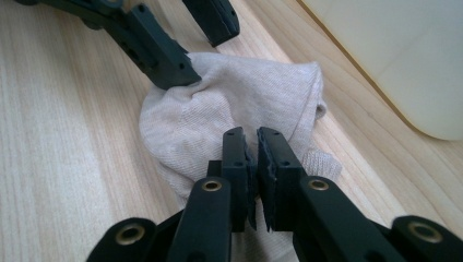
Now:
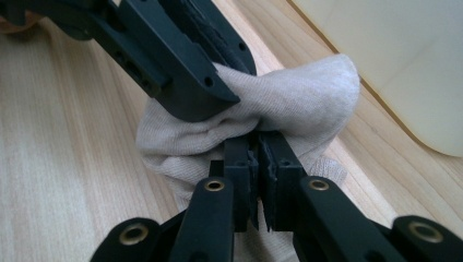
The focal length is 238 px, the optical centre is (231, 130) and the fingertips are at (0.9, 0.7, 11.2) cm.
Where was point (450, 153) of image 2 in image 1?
[441, 137]
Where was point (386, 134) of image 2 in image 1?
[380, 119]
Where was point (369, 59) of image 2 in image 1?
[367, 49]
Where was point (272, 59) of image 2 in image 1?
[274, 46]
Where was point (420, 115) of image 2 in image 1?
[413, 100]
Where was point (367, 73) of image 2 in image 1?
[365, 63]
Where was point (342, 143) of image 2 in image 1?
[340, 126]
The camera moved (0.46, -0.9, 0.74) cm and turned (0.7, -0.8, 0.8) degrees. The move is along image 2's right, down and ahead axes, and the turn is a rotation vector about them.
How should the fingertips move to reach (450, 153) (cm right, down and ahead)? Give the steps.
Same point in image 1: (441, 137)
Lens distortion: small
Without the rotation = (441, 137) rotated by (-0.7, 0.8, -0.8) degrees = (447, 137)
Disparity in y = 137 - 153 = -16 px
Pixels from centre = 137 - 130 = 7 px
Depth = (focal length * move down - pixels from centre * move ahead) / disparity = (238 * (-0.9) - 7 * 0.74) / (-16) = (-214.2 - 5.18) / (-16) = -219.38 / (-16) = 13.7 cm
Right of the camera = (x - centre x) * depth / focal length = (450 - 231) * 13.7 / 238 = 12.6 cm
Down from the camera = (y - centre y) * depth / focal length = (153 - 130) * 13.7 / 238 = 1.3 cm
Offset = (right, down, depth) - fingertips = (12.6, 1.3, 13.7) - (0.9, 0.7, 11.2) = (11.7, 0.6, 2.5) cm
Between the fingers? no
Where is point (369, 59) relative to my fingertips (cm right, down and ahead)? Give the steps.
Same point in image 1: (367, 49)
Lens distortion: small, but the shift is too small to rely on once the turn is undone
Depth ~ 14.1 cm
Right of the camera ~ 8.3 cm
Down from the camera ~ -4.3 cm
Offset = (right, down, depth) - fingertips = (8.3, -4.3, 14.1) - (0.9, 0.7, 11.2) = (7.4, -5.0, 2.9) cm
Between the fingers? no
